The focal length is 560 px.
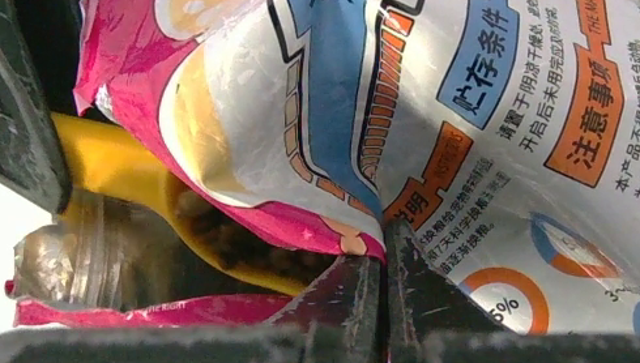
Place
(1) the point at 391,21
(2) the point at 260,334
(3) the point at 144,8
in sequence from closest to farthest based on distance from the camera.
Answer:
(2) the point at 260,334, (1) the point at 391,21, (3) the point at 144,8

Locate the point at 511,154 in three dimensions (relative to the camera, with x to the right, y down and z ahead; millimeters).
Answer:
(43, -6, 121)

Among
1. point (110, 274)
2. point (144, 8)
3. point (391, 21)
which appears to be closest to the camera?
point (391, 21)

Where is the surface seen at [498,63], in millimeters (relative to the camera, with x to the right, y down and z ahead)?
(38, -25, 114)

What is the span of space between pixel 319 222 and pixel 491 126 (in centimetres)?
4.3

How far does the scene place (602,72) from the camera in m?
0.122

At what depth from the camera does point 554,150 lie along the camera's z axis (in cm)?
12.0

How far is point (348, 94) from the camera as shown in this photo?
0.383 feet

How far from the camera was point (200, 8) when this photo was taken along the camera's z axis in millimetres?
125

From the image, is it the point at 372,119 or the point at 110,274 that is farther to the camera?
the point at 110,274

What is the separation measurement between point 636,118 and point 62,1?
0.698 ft

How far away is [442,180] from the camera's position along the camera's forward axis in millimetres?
127

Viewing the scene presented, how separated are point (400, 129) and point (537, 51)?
1.37 inches

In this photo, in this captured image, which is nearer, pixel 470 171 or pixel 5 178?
pixel 470 171

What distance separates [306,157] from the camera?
122mm

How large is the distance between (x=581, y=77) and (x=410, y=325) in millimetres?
76

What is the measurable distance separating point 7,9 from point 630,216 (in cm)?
20.6

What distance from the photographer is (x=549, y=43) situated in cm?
11.9

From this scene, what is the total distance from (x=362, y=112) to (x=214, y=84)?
0.100ft

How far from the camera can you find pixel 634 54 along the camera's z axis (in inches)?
5.00

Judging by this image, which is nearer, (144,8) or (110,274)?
(144,8)

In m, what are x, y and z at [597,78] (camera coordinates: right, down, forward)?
(0.064, -0.024, 0.122)

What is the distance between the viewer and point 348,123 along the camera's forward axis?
0.392 feet
